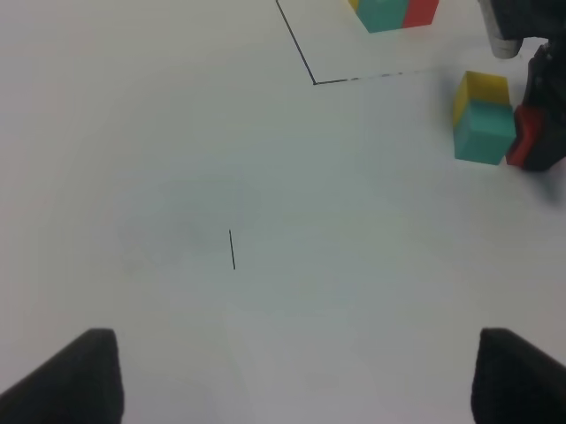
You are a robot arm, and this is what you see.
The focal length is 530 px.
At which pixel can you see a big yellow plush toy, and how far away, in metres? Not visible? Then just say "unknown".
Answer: unknown
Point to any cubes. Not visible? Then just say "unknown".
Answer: (x=484, y=132)
